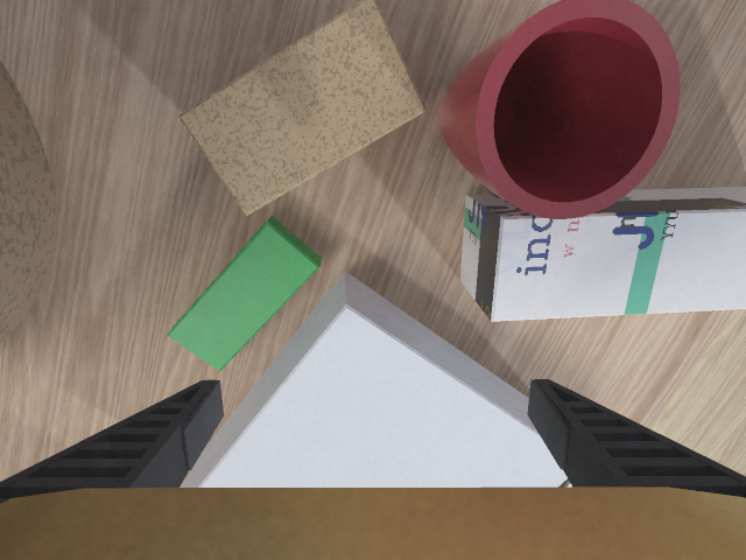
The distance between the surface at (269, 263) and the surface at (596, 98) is 11.7 cm.
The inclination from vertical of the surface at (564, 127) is 6 degrees.
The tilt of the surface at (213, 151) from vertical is 89 degrees.
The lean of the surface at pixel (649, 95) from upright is 2 degrees.
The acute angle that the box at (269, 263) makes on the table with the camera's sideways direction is 46 degrees.
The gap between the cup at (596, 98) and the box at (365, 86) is 0.6 cm.
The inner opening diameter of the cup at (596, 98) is 3.8 cm.
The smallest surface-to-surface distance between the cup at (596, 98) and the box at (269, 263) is 6.3 cm.
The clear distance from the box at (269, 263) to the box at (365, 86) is 0.8 cm.
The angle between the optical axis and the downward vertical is 22 degrees.
